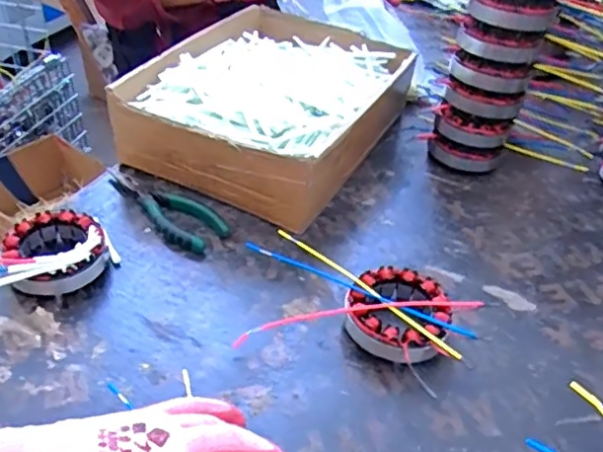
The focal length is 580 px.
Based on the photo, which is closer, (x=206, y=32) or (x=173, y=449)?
(x=173, y=449)

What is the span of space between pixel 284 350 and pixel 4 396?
0.210 m

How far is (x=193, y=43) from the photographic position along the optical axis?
686 mm

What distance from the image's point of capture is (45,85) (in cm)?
126.3

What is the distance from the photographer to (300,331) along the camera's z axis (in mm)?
486

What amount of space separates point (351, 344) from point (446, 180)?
11.24 inches

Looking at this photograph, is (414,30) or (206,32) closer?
(206,32)

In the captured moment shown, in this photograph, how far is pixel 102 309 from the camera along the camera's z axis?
48.8 cm

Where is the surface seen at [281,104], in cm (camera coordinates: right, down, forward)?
(-2.1, -12.6, 60.3)

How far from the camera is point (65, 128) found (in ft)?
4.406

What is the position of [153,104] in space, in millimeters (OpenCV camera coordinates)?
(-160, -131, 625)

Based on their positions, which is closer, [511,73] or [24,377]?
[24,377]

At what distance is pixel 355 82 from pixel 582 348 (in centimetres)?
37.5

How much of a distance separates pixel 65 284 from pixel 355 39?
1.638 ft

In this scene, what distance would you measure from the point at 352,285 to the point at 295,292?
0.056 metres

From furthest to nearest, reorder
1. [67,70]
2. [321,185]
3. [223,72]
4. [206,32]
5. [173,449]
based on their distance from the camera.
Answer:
[67,70]
[206,32]
[223,72]
[321,185]
[173,449]

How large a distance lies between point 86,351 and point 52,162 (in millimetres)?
861

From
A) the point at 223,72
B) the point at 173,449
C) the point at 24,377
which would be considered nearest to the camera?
the point at 173,449

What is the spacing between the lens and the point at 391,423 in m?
0.428

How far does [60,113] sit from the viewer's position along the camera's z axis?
1319 millimetres

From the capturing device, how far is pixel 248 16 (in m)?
0.790

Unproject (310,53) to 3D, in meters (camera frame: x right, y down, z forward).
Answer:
(0.012, -0.228, 0.774)

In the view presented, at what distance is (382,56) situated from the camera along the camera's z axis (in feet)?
2.451
